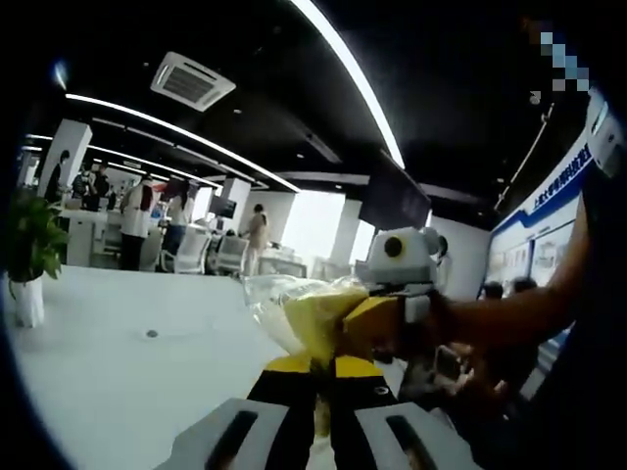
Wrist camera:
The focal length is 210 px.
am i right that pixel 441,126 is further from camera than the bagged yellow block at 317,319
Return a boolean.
True

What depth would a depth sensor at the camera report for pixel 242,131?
112.0 inches

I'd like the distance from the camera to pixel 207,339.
19.9 inches

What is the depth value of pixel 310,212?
175.1 inches

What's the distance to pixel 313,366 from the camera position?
3.9 inches

